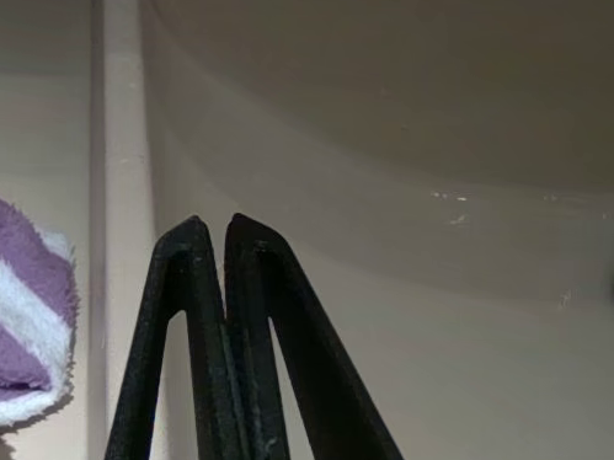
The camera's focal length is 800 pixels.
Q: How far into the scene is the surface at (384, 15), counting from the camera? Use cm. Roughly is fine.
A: 43
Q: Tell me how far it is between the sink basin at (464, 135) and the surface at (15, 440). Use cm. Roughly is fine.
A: 31
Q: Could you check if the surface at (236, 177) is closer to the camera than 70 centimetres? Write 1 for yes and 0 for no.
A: 1
